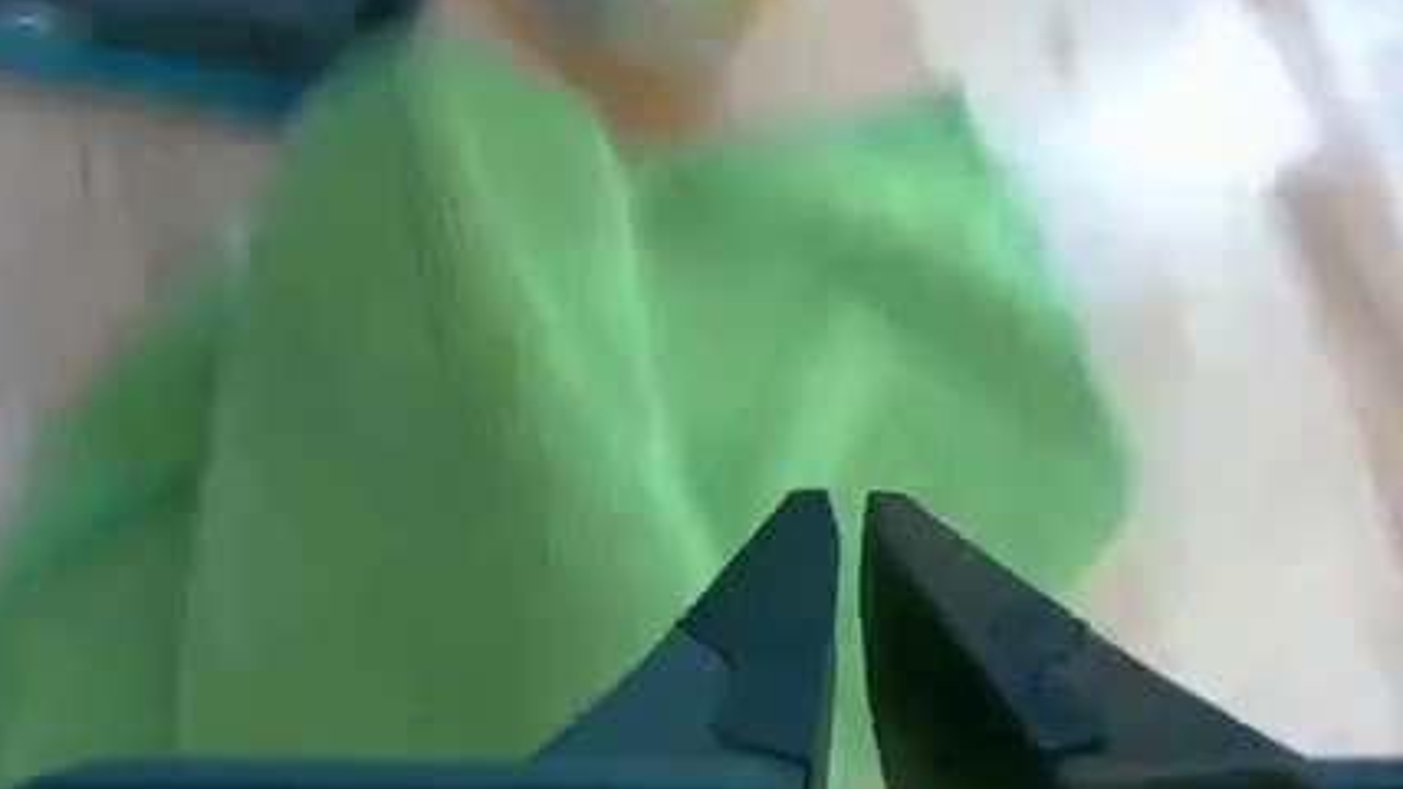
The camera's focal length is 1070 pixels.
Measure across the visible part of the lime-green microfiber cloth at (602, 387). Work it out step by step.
True size ≈ 23.6 cm
Edges: (38, 438), (1082, 344)
Apparent size = √((1082 - 38)² + (438 - 344)²) = 1048 px
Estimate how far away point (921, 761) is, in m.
0.08
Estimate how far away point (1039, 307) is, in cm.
28.1
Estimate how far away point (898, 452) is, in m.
0.26
